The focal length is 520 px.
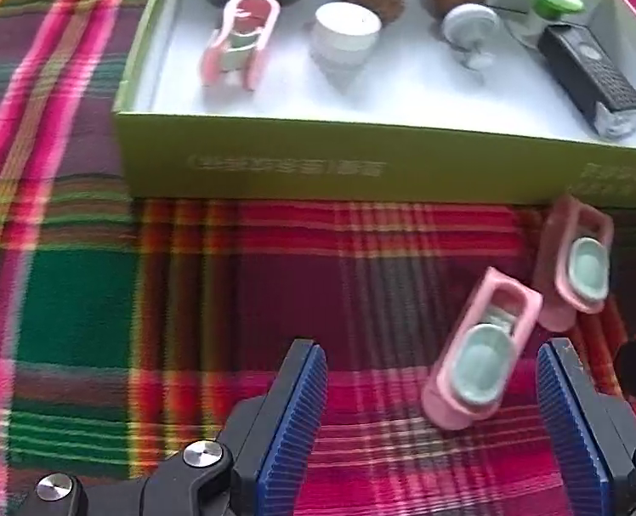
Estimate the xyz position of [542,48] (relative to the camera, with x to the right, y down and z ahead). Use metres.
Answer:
(0.109, -0.105, 0.228)

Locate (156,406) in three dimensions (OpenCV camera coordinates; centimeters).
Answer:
(-4.4, 3.9, 13.2)

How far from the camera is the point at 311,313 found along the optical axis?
15.1cm

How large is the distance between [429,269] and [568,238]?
45mm

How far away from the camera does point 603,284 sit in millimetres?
142

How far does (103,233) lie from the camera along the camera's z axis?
15.6 centimetres

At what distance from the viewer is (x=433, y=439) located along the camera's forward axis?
0.441 ft

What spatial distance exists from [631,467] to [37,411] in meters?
0.139

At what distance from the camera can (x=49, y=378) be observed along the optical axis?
13.1 centimetres

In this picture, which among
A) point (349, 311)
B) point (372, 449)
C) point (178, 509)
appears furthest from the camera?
point (349, 311)

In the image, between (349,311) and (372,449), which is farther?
(349,311)

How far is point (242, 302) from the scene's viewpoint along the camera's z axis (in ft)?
0.494

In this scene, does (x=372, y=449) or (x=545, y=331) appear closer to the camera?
(x=372, y=449)

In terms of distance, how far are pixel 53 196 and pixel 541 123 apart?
0.198 metres

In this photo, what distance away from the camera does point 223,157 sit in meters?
0.150

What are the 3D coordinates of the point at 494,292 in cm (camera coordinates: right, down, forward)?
(4.9, 1.0, 14.0)

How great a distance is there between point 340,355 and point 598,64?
0.588 feet

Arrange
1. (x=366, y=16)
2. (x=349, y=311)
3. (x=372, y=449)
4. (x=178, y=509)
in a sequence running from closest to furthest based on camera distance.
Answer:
(x=178, y=509)
(x=372, y=449)
(x=349, y=311)
(x=366, y=16)

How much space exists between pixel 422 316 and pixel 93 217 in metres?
0.108

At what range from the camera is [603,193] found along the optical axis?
17.7 cm

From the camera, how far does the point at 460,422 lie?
5.17 inches

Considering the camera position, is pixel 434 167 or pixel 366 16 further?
pixel 366 16

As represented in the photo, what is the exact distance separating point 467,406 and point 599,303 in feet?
0.175
